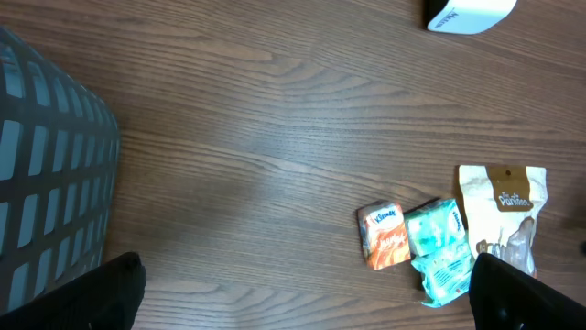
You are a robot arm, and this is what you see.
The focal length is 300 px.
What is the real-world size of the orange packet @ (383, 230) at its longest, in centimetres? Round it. 8
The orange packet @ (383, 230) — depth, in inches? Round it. 14
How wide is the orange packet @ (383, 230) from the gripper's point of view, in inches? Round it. 2
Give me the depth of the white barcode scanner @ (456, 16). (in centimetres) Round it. 37
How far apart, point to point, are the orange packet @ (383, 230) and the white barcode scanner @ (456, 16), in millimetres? 280
